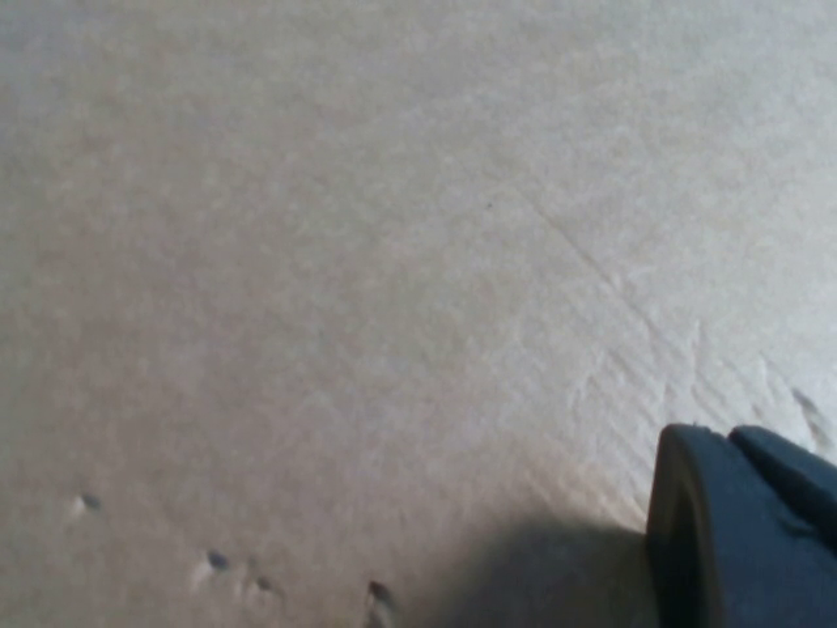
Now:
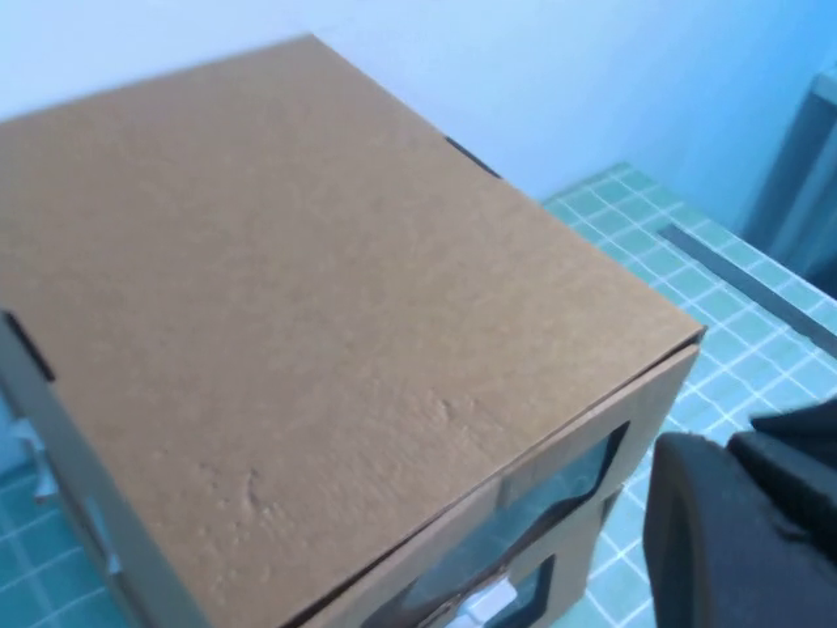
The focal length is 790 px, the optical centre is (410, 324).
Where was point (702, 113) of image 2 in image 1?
out of view
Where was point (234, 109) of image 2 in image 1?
out of view
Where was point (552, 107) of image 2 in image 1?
out of view
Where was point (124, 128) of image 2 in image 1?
out of view
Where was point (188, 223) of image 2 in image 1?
out of view
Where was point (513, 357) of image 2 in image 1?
out of view
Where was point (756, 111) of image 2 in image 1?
out of view
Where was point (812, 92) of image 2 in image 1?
out of view
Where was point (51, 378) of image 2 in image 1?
out of view
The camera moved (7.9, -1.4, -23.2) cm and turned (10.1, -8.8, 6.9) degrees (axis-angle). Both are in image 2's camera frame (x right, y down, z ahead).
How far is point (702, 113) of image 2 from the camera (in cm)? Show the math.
Same point in image 1: out of view, so can't triangulate
Depth by eye ≈ 100.0 cm
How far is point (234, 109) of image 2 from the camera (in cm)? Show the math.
Same point in image 1: out of view, so can't triangulate
Depth by eye ≈ 46.4 cm
